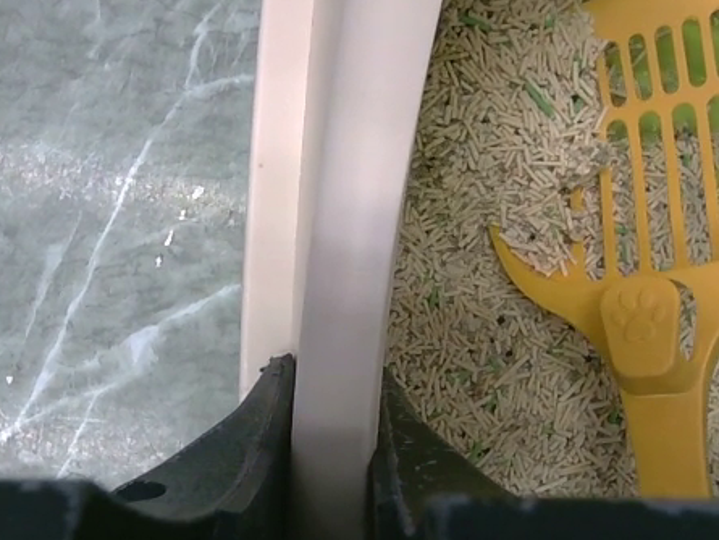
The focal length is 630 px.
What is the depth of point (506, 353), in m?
0.231
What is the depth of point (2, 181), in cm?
22.1
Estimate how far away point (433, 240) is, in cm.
22.7
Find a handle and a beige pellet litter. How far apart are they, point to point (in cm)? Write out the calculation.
Handle: pixel (666, 426), depth ≈ 17.8 cm
Beige pellet litter: pixel (496, 374), depth ≈ 22.9 cm
Gap in the image plane ≈ 3.9 cm
Depth gap = 22.9 − 17.8 = 5.1 cm
Total distance = √(gap in the image plane² + depth gap²) = √(3.9² + 5.1²) = 6.4 cm
